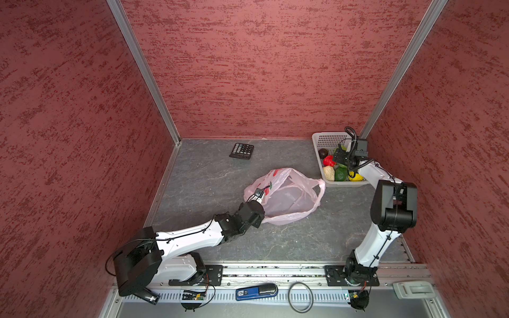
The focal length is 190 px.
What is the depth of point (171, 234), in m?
0.476
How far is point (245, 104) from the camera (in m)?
1.064
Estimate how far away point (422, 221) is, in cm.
79.9
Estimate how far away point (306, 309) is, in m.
0.678
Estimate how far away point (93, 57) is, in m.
0.643
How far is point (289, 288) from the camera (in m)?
0.726
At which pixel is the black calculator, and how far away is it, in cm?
(243, 150), 115.3 cm
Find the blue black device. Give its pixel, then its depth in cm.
(267, 290), 67.2 cm
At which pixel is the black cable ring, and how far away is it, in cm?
(312, 297), 70.4 cm
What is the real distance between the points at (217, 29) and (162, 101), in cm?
49.1
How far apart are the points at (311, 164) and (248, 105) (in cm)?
49.7
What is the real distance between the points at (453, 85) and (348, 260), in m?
0.725
